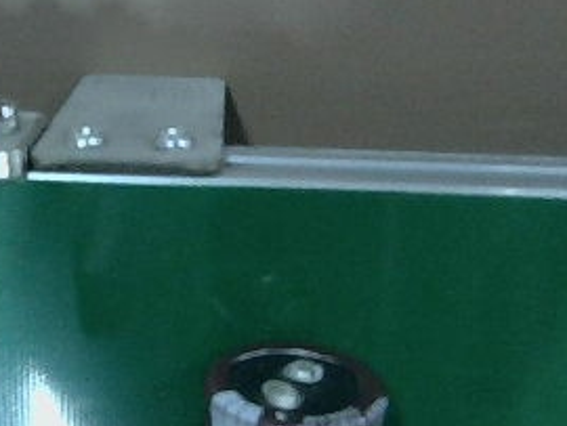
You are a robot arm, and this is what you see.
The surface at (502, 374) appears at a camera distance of 18.3 centimeters.
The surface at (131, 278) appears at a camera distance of 17.3 centimeters.
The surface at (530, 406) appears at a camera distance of 18.5 centimeters.
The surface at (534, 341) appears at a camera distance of 18.1 centimeters.
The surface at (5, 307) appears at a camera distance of 17.4 centimeters.
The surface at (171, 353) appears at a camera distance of 17.9 centimeters.
